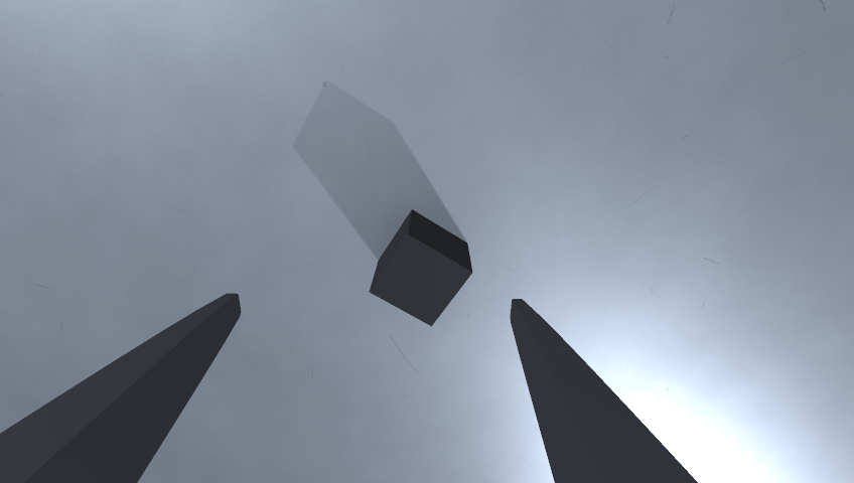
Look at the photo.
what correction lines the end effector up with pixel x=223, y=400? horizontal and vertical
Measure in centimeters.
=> left by 9.2 centimeters; down by 9.5 centimeters
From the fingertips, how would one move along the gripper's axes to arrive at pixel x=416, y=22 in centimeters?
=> right by 1.2 centimeters; up by 8.5 centimeters; forward by 5.9 centimeters
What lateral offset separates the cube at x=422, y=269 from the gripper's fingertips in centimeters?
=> right by 1.4 centimeters
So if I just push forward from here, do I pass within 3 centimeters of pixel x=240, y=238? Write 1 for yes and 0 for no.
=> 0
